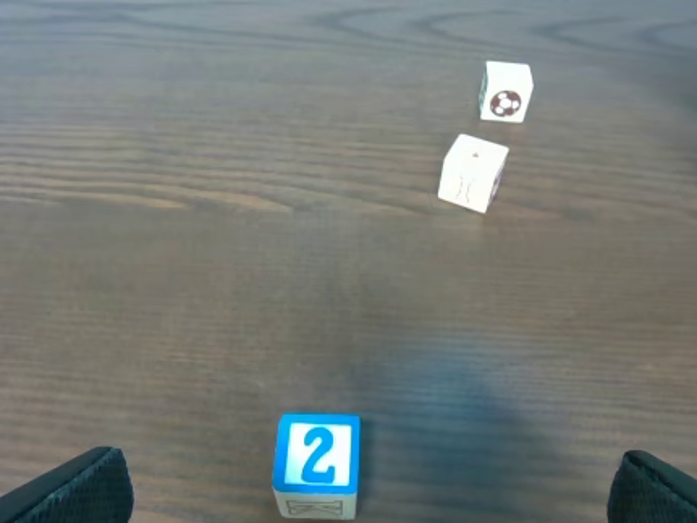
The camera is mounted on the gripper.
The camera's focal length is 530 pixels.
Prompt: From the tips of the fingers, how far forward along the approach axis is the block at (x=317, y=436) (metres)? Answer in a sentence.
Response: The along-axis distance from the fingertips to the block at (x=317, y=436) works out to 0.077 metres.

Prompt: From the tips of the fingers, how far forward along the approach axis is the cube at (x=476, y=159) (metres)? Answer in a sentence.
Response: The along-axis distance from the fingertips to the cube at (x=476, y=159) works out to 0.229 metres.

Prompt: Which direction and how far sideways to align the fingertips with the cube at (x=476, y=159) (metres)? Answer in a sentence.
Response: The arm's lateral step to align the jaws with the cube at (x=476, y=159) is 0.063 metres right.

Prompt: Relative to my fingertips, how far to the side is the block at (x=317, y=436) (metres)? Answer in a sentence.
Response: The TCP must translate sideways to align with the block at (x=317, y=436), by 0.017 metres left.

